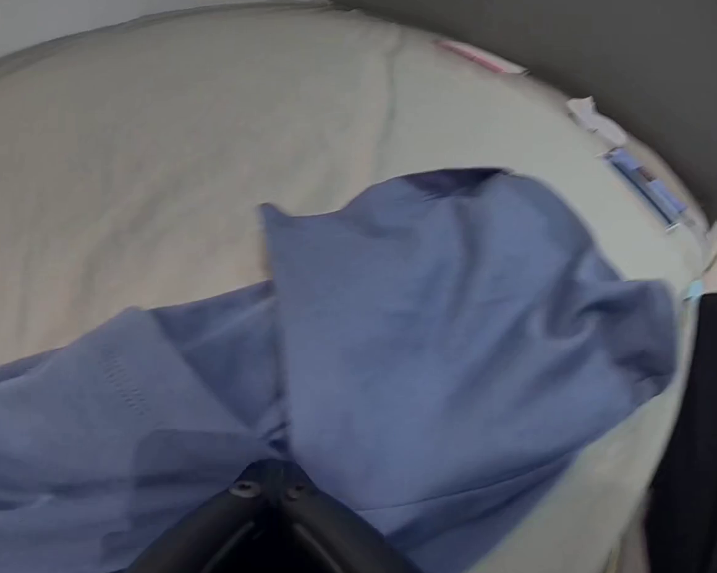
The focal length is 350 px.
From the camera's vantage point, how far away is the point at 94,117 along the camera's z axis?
27.0 cm

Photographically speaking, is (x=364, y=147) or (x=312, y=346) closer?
(x=312, y=346)

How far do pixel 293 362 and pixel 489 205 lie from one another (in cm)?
17.4

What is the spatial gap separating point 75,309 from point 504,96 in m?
0.638

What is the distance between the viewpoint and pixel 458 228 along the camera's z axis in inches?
8.37

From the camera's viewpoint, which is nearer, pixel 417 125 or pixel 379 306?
pixel 379 306

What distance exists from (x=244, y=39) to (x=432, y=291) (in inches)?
24.24

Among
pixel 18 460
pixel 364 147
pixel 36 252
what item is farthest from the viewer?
pixel 364 147

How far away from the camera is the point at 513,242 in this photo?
21.7 centimetres

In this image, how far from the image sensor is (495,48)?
2.545ft

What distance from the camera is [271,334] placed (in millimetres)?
148

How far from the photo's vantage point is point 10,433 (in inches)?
3.22

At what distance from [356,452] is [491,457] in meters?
0.060

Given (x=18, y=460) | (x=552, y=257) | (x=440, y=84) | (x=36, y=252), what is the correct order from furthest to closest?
(x=440, y=84)
(x=552, y=257)
(x=36, y=252)
(x=18, y=460)

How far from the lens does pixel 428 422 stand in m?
0.138

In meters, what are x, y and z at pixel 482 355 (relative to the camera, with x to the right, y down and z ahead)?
(0.061, 0.032, 0.163)

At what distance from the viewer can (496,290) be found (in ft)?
0.619

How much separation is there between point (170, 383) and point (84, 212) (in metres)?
0.153

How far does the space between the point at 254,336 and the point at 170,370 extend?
0.129 ft

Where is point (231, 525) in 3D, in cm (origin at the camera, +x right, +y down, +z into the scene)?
(-2.7, 5.6, 6.5)

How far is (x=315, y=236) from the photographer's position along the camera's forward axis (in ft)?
0.611

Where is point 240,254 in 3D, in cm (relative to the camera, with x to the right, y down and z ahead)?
(-6.2, -1.8, 17.8)

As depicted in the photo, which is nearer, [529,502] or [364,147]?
[529,502]
